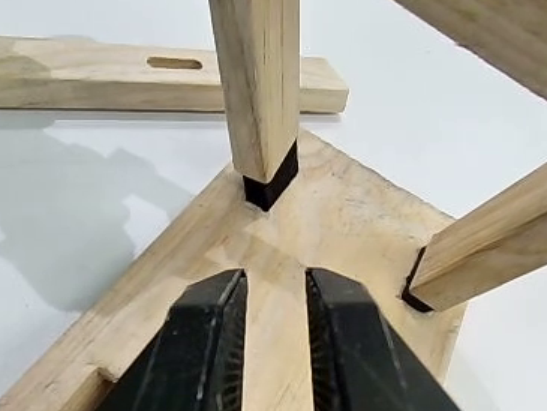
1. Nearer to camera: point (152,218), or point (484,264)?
Point (484,264).
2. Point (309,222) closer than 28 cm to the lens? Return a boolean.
True
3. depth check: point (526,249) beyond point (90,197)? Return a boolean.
False
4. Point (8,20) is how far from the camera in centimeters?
29.7 cm.
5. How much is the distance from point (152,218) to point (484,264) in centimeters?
15.6 cm.
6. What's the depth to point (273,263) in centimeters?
19.9 cm.
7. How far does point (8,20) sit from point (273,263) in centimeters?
23.5 cm.
